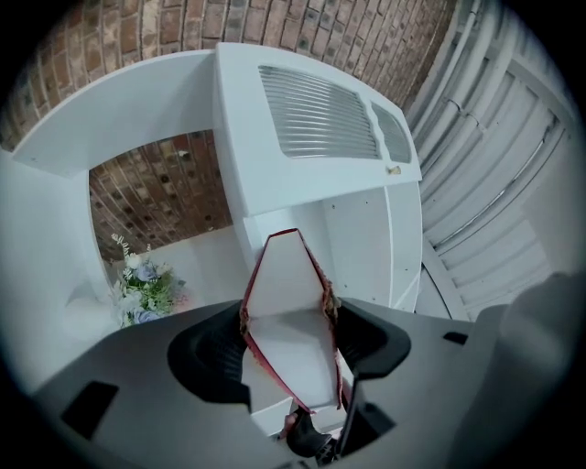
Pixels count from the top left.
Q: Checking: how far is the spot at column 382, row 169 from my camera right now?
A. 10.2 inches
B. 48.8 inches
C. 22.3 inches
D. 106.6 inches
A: A
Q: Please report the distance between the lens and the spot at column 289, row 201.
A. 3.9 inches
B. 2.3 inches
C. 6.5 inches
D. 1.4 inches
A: C
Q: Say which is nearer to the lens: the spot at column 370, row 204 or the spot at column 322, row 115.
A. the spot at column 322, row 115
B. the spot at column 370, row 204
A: A
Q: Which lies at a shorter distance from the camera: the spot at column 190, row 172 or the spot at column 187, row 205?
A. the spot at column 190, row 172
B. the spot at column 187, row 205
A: A
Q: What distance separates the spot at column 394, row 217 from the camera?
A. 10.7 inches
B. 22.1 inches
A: B
